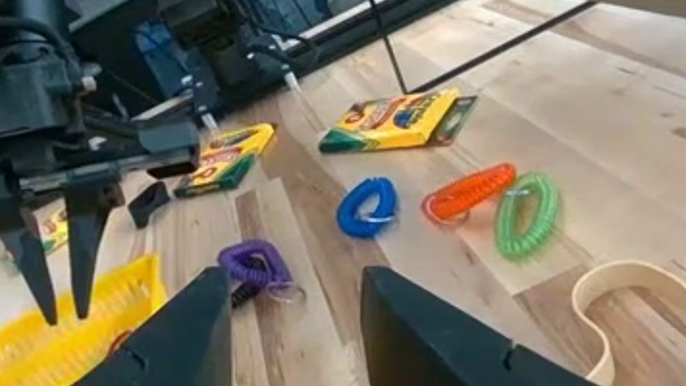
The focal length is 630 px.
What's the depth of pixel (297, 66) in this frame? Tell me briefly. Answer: 736 millimetres from the camera.
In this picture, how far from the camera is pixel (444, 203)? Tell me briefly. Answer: About 398 millimetres.
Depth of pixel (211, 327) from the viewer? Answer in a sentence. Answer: The depth is 78 millimetres.
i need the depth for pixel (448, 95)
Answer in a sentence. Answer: Its depth is about 520 millimetres.
